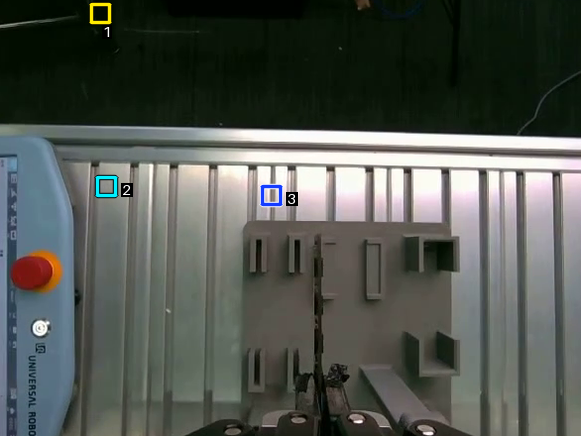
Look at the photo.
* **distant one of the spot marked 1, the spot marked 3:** The spot marked 1
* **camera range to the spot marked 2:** 0.392 m
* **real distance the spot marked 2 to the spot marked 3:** 0.164 m
